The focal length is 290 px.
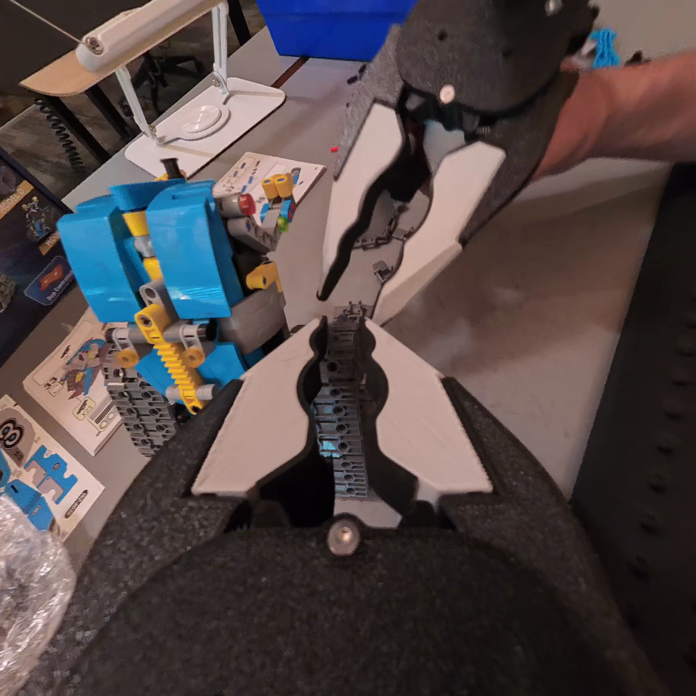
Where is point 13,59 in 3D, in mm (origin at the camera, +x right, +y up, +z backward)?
(-284, 245, -248)

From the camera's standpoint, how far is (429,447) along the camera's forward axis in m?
0.072

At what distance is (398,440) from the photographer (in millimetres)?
74

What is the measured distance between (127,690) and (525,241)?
315mm

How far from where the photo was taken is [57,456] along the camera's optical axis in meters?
0.245

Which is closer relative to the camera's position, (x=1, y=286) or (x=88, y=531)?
(x=88, y=531)

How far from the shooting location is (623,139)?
18.8cm

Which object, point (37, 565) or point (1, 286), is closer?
point (37, 565)

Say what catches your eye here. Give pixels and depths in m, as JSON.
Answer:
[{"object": "blue model", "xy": [158, 263], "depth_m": 0.118}, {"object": "grey table", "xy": [508, 320], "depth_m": 0.227}, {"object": "grey track", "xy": [340, 414], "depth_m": 0.156}]

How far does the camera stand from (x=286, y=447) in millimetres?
72

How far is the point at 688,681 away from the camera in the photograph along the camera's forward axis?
0.123m

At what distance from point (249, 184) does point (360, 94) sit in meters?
0.252

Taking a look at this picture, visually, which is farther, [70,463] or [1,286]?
[1,286]

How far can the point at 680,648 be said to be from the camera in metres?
0.127

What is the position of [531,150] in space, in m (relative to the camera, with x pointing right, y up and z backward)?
(0.078, 0.084, -0.124)

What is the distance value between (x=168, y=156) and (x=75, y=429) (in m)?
0.384

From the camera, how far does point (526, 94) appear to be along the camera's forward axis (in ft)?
0.392

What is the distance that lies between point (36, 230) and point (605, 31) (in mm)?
658
